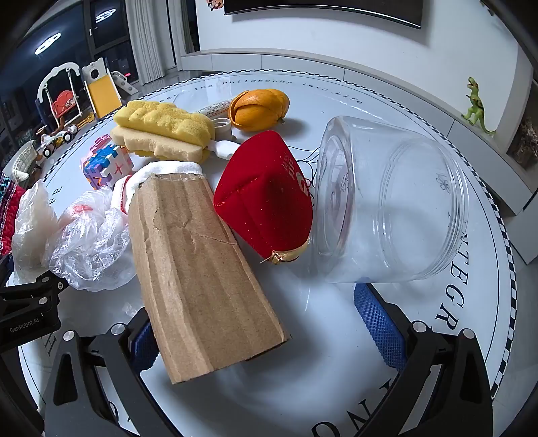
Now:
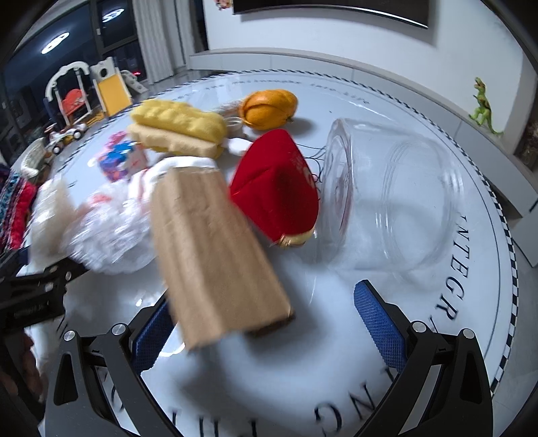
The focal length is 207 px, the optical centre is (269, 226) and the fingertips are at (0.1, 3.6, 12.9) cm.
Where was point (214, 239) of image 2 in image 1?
[197, 258]
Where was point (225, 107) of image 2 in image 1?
[213, 107]
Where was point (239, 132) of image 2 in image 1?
[227, 134]
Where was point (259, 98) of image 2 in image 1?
[249, 98]
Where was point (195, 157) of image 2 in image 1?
[180, 162]
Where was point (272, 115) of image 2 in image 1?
[262, 115]
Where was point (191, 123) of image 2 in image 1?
[176, 125]
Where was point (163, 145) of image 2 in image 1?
[148, 149]
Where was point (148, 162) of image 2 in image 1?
[132, 167]
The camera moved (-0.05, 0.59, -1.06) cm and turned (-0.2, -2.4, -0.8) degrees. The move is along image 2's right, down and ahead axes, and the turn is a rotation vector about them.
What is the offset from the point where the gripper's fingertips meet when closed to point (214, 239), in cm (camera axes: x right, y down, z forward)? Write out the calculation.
In image 1: (197, 258)
Lens distortion: small
Without the rotation = (197, 258) rotated by (0.2, 2.4, 0.8) degrees = (206, 256)
Disparity in y = 256 - 239 = 17 px
Pixels from centre = 256 - 226 = 30 px
Depth = (focal length · move down - pixels from centre · move ahead) / disparity = (207 · 0.59 - 30 · (-1.06)) / 17 = (122.13 - (-31.8)) / 17 = 153.93 / 17 = 9.1 cm
Right of the camera = (x - centre x) · depth / focal length = (214 - 269) · 9.1 / 207 = -2.4 cm
Down from the camera = (y - centre y) · depth / focal length = (239 - 226) · 9.1 / 207 = 0.6 cm
From the fingertips = (right, down, depth) - fingertips = (-2.4, 0.6, 9.1) - (0.1, 3.6, 12.9) = (-2.5, -3.0, -3.8) cm
Is that point where the fingertips would close? no
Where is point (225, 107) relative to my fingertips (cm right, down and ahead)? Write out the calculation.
In image 1: (213, 107)
Lens distortion: too large to triangulate
Depth by eye ≈ 21.3 cm
Right of the camera ≈ -5.3 cm
Down from the camera ≈ -14.3 cm
From the fingertips = (right, down, depth) - fingertips = (-5.3, -14.3, 21.3) - (0.1, 3.6, 12.9) = (-5.4, -17.9, 8.4) cm
Is that point where the fingertips would close? no
